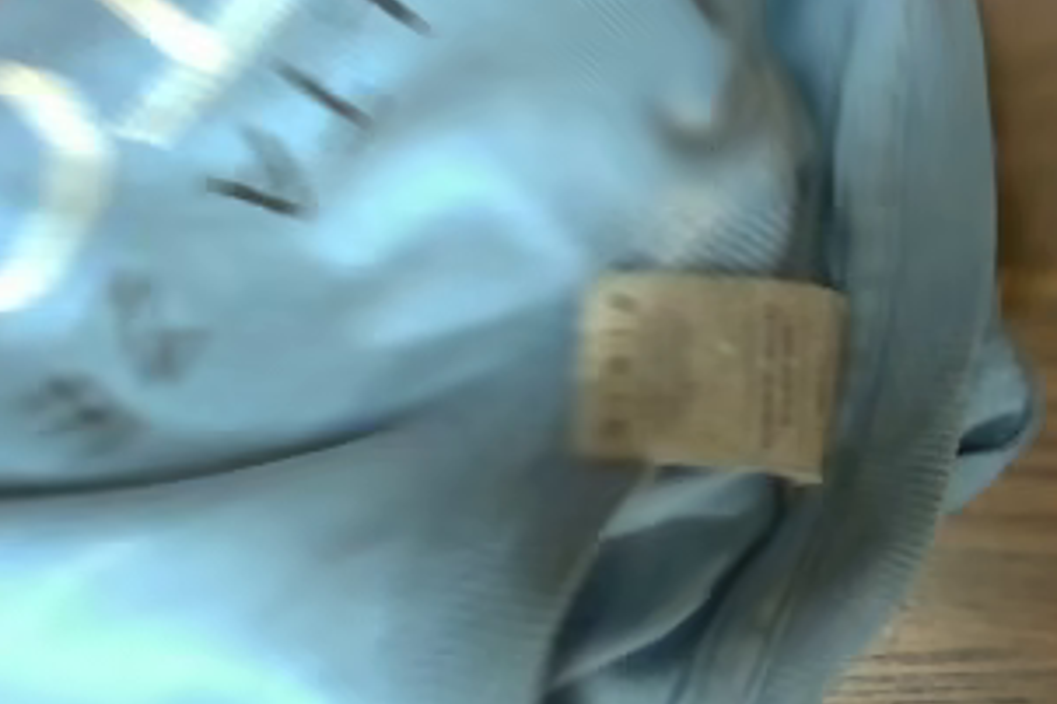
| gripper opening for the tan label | 3.6 centimetres |
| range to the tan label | 15.6 centimetres |
